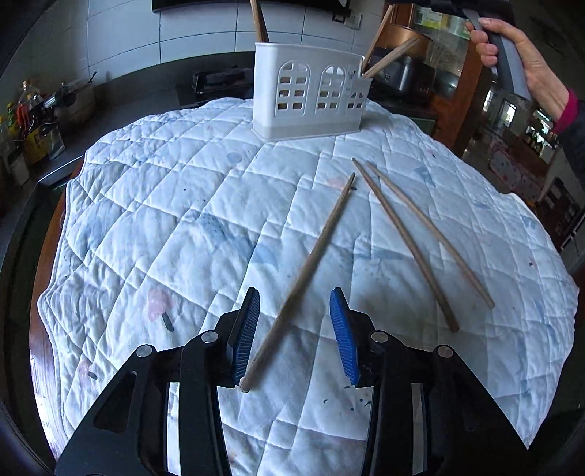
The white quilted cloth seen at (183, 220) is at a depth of 18.9 cm.
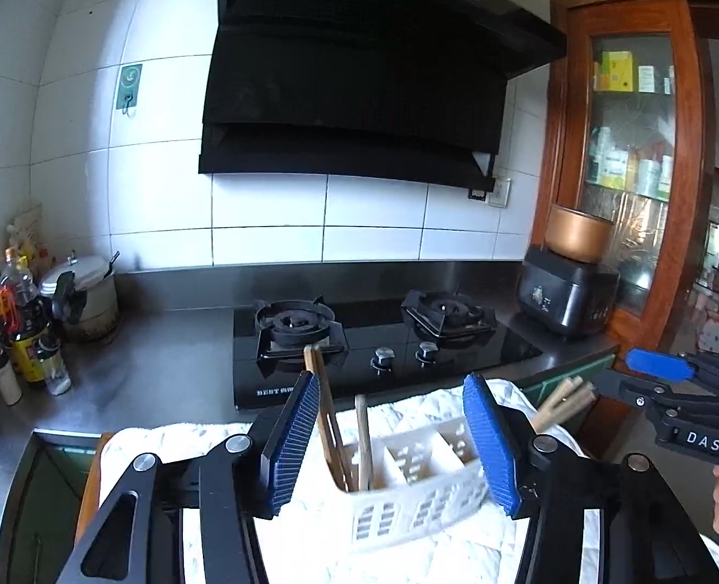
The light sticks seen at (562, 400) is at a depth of 28.3 cm.
